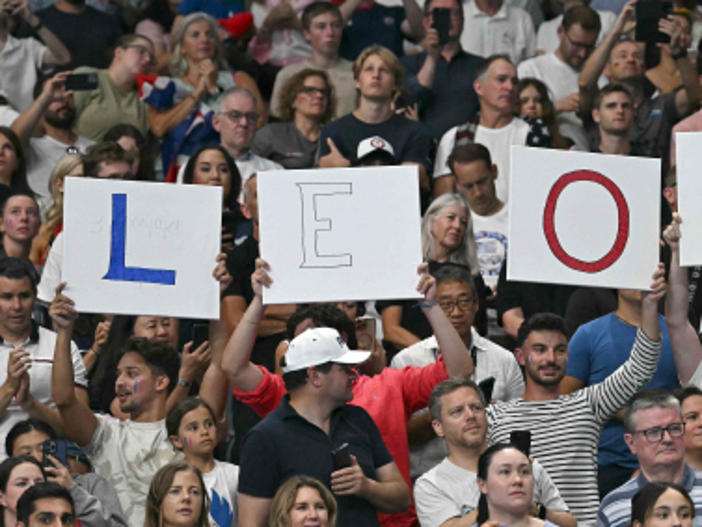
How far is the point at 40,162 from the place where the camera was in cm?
2256

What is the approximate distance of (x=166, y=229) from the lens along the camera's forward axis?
55.9 ft

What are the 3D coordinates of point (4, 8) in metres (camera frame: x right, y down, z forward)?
(-2.08, -1.53, 24.14)

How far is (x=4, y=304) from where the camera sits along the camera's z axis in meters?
17.4

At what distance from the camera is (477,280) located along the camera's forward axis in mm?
18929

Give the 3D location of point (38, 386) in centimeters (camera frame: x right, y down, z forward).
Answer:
(-135, 53, 1728)

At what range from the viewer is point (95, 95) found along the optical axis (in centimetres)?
2341

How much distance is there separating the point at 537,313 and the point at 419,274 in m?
1.38

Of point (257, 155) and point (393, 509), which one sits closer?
point (393, 509)

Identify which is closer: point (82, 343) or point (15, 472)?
point (15, 472)

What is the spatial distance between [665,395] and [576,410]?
3.69 feet

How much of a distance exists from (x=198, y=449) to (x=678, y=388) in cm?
219

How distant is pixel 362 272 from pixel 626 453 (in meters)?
1.50

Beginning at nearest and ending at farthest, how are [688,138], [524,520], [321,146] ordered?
[524,520] → [688,138] → [321,146]

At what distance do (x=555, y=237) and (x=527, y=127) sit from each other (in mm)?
4782

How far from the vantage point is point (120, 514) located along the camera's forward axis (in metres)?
15.9

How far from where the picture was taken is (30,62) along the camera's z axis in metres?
25.0

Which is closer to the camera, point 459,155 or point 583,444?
point 583,444

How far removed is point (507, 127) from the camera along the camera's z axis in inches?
866

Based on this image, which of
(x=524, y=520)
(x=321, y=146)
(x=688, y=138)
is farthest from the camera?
(x=321, y=146)

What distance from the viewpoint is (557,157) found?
17567mm

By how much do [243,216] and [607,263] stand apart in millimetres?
3379

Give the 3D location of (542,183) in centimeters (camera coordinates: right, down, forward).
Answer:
(84, -35, 1751)
